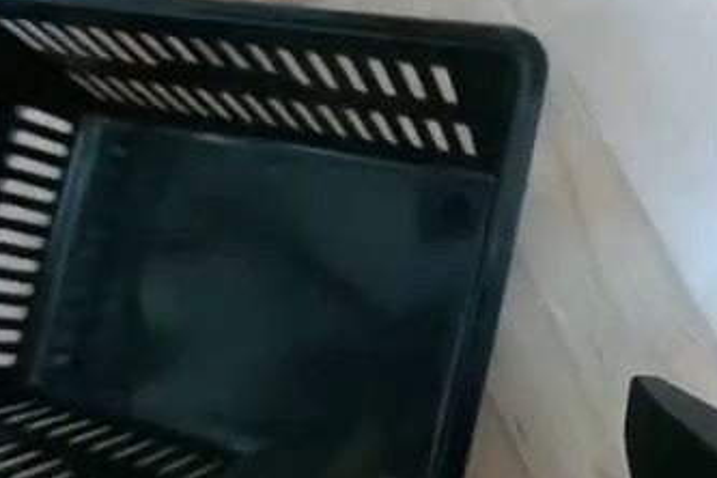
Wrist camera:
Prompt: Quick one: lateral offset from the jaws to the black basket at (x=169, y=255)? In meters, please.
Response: 0.088 meters left

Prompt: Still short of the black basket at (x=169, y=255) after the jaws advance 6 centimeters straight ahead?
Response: yes

